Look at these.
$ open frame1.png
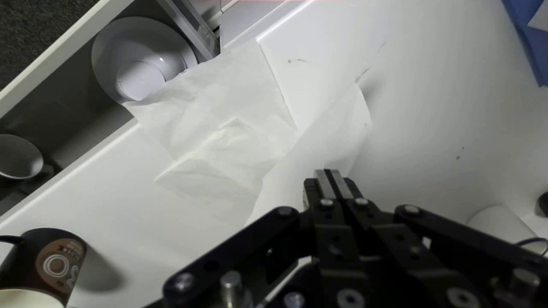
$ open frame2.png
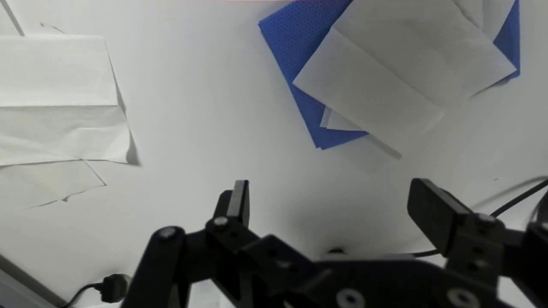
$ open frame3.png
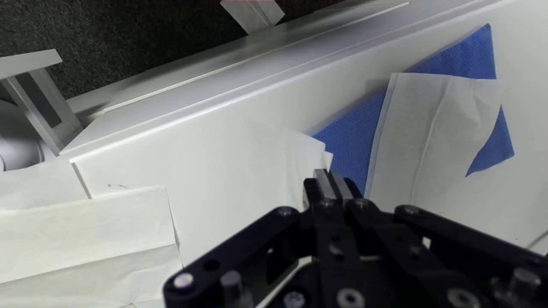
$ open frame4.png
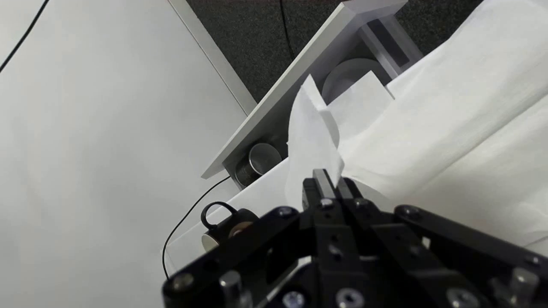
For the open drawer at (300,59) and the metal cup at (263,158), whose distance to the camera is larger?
The metal cup.

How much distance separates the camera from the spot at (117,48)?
144.9 centimetres.

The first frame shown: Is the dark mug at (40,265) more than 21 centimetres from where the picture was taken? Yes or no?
Yes.

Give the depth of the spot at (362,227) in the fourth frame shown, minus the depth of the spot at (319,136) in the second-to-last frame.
-21.7 centimetres.

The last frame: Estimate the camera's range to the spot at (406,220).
11.4 centimetres.

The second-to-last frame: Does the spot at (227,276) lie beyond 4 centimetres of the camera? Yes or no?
Yes.

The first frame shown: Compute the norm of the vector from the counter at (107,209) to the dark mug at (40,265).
9.5 centimetres.

